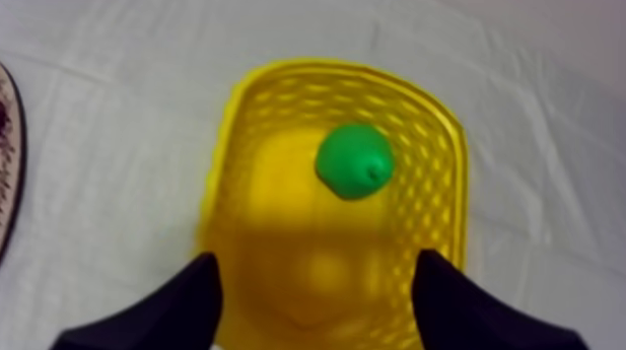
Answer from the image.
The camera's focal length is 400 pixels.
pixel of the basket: (443,120)
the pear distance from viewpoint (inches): 11.8
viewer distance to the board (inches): Not found.
